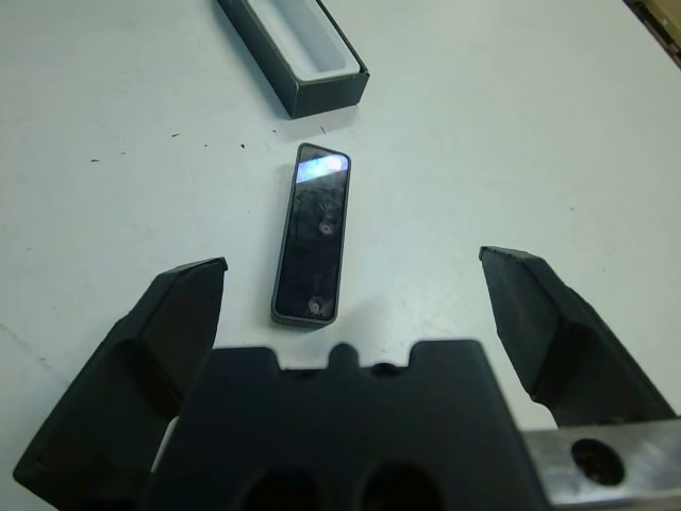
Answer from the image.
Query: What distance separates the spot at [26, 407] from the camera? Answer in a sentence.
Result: That's 0.104 m.
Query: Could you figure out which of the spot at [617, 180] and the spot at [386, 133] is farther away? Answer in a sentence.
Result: That would be the spot at [617, 180].
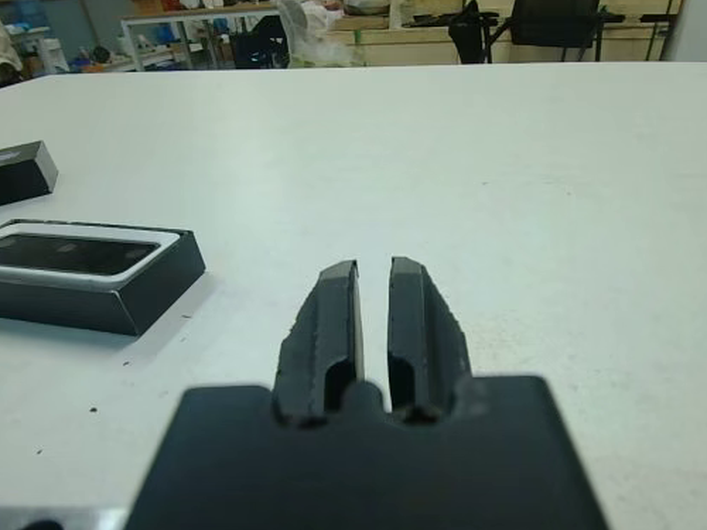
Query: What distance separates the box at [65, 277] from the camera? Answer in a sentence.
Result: That's 0.165 m.
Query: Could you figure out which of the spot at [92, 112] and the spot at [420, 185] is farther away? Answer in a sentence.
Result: That would be the spot at [92, 112].
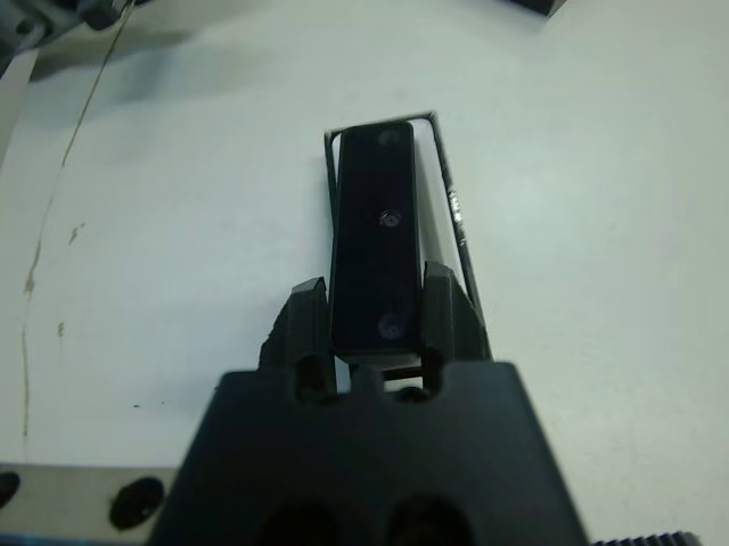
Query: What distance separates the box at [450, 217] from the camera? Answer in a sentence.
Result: That's 0.126 m.
